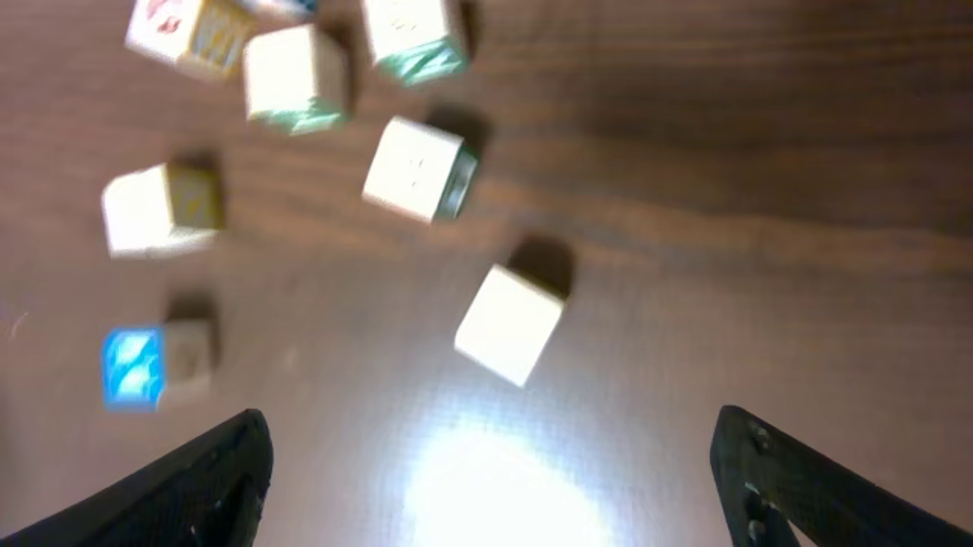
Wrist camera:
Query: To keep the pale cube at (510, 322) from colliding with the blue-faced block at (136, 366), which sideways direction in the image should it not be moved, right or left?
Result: left
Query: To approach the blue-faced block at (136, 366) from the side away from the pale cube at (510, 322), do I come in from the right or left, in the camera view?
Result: left
